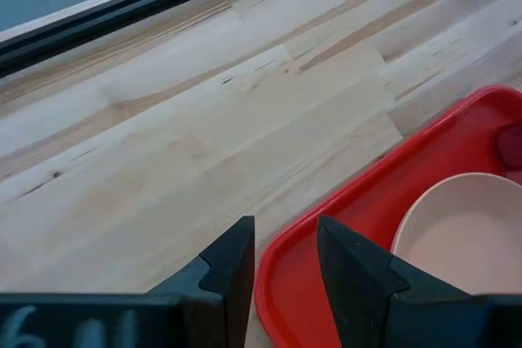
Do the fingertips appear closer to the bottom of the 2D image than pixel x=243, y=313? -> No.
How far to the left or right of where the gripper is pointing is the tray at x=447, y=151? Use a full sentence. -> Measured sideways from the fingers, the position of the tray is 22.7 cm right.
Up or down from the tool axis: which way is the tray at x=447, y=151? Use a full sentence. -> For pointing at the tray at x=447, y=151, the required vertical shift in the end effector's frame is down.
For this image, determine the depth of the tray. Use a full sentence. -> Looking through the camera, the tray is about 39.9 cm away.
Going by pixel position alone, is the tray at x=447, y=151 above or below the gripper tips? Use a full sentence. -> The tray at x=447, y=151 appears above the gripper tips in the 2D image.
